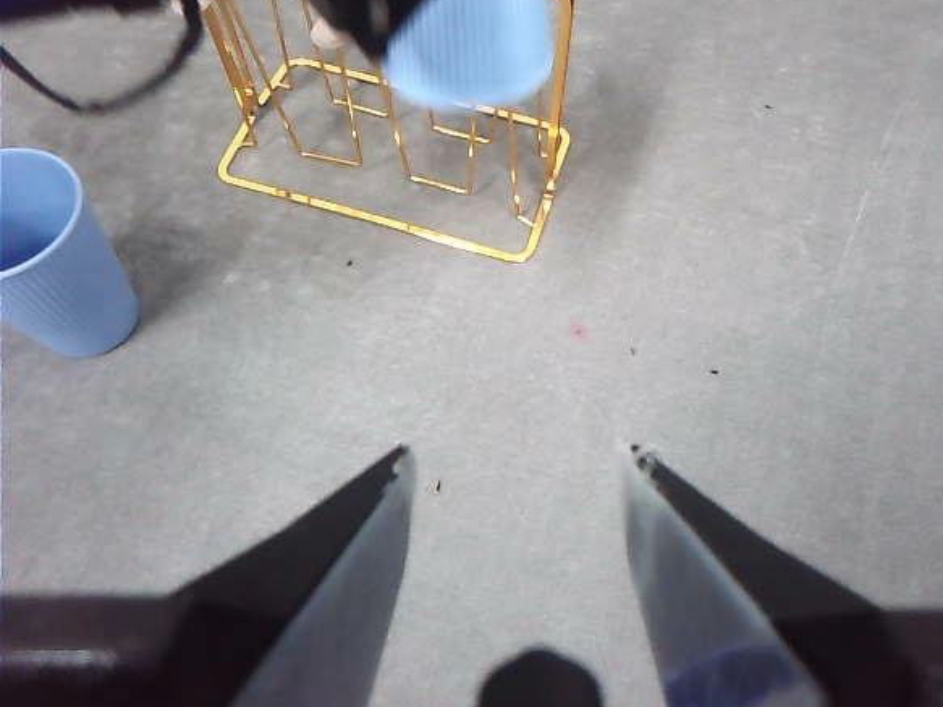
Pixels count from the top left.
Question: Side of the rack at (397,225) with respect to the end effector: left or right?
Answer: Left

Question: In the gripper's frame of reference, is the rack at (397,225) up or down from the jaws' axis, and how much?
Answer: Down 0.045 m

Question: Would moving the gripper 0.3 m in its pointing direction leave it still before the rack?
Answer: Yes

